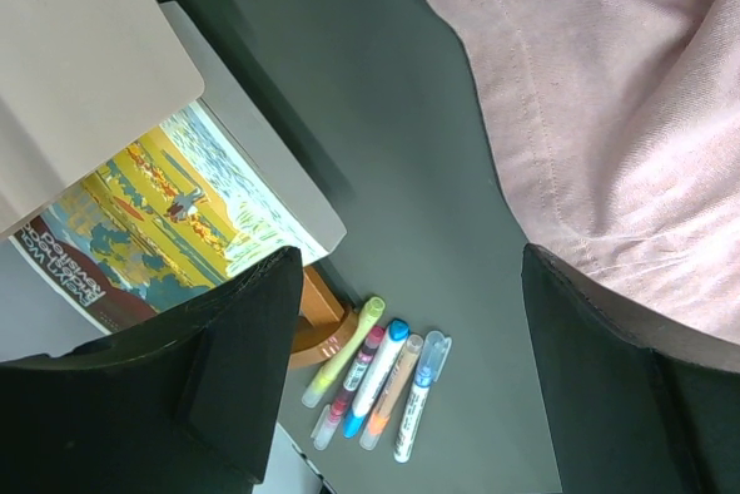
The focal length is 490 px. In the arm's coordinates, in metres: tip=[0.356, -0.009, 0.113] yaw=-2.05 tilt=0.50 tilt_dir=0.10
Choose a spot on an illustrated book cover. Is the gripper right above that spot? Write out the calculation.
Illustrated book cover: pixel (164, 218)
Going straight down, the gripper lands at: (470, 146)
Gap right in the image ≈ -0.143 m
Gap up in the image ≈ -0.034 m
Image right, in the arm's axes = (cos(yaw), sin(yaw)) = (cos(-2.05), sin(-2.05)) = (-0.461, -0.887)
Image up, in the arm's axes = (-sin(yaw), cos(yaw)) = (0.887, -0.461)
Move = gap right × image right + gap up × image up = -0.143 × (-0.461, -0.887) + (-0.034) × (0.887, -0.461) = (0.036, 0.143) m
Target = tip + move = (0.356, -0.009) + (0.036, 0.143) = (0.392, 0.134) m
Distance to move = √(0.036² + 0.143²) = 0.147 m
Lined up (within 0.02 m)? 0.147 ≥ 0.02, so no
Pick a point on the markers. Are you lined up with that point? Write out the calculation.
Markers: pixel (377, 374)
Going straight down, the gripper lands at: (470, 146)
Gap right in the image ≈ -0.053 m
Gap up in the image ≈ -0.160 m
Image right, in the arm's axes = (cos(yaw), sin(yaw)) = (cos(-2.05), sin(-2.05)) = (-0.461, -0.887)
Image up, in the arm's axes = (-sin(yaw), cos(yaw)) = (0.887, -0.461)
Move = gap right × image right + gap up × image up = -0.053 × (-0.461, -0.887) + (-0.160) × (0.887, -0.461) = (-0.117, 0.121) m
Target = tip + move = (0.356, -0.009) + (-0.117, 0.121) = (0.239, 0.112) m
Distance to move = √((-0.117)² + 0.121²) = 0.168 m
Lined up (within 0.02 m)? 0.168 ≥ 0.02, so no
